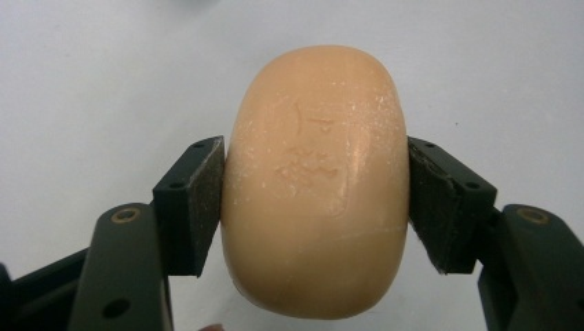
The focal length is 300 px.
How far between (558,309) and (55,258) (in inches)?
8.49

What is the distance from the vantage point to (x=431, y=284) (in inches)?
6.60

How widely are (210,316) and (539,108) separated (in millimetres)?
234

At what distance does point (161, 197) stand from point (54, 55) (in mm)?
185

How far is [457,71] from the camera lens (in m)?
0.190

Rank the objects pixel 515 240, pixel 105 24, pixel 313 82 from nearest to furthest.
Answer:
pixel 515 240, pixel 313 82, pixel 105 24

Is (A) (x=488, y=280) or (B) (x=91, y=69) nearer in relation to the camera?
(A) (x=488, y=280)

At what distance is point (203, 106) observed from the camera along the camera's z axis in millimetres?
184

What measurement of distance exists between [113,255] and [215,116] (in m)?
0.132

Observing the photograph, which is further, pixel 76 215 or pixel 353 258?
pixel 76 215

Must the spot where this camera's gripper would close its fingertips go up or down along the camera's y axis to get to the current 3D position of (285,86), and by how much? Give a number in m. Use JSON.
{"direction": "up", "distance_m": 0.020}

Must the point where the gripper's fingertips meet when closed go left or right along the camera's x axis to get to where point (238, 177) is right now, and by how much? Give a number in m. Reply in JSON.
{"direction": "left", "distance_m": 0.021}

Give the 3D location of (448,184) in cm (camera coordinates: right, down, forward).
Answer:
(4.0, 0.5, 7.7)

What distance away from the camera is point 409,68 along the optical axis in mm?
190

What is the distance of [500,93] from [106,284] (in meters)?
0.223

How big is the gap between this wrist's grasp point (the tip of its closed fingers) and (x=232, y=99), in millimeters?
95

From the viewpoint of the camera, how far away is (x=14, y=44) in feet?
0.624

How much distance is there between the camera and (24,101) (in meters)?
0.184

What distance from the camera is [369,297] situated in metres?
0.083

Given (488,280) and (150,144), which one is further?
(150,144)

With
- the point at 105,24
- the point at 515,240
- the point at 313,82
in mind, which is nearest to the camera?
the point at 515,240

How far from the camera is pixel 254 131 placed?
92 mm

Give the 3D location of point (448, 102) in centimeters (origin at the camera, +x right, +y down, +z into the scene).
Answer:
(9.8, -3.9, 18.6)

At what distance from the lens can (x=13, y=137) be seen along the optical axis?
0.589 ft

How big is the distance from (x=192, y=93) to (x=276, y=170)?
0.411 feet

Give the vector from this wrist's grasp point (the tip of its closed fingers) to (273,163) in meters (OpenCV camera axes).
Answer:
(-0.010, 0.004, -0.023)

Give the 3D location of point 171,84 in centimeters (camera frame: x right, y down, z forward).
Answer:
(-7.5, -5.1, 18.6)
